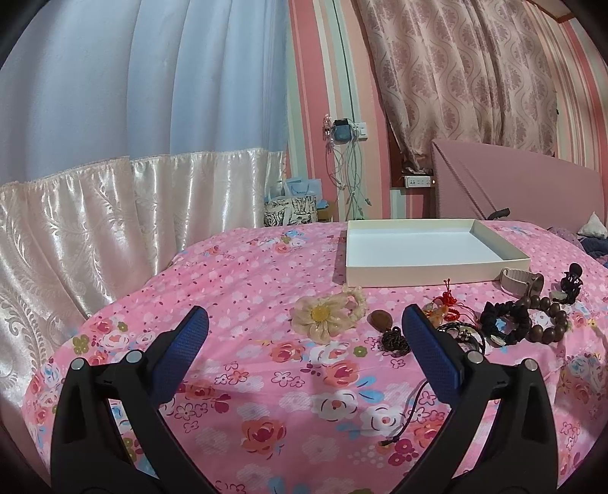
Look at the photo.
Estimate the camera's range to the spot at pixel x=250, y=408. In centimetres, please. 15.5 cm
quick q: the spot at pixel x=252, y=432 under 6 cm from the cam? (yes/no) no
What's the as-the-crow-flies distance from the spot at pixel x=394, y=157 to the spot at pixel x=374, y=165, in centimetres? 12.1 cm
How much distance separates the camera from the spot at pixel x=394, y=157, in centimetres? 111.8 cm
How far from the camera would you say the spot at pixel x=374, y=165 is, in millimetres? 1153 mm
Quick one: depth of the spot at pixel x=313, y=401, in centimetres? 16.0 cm
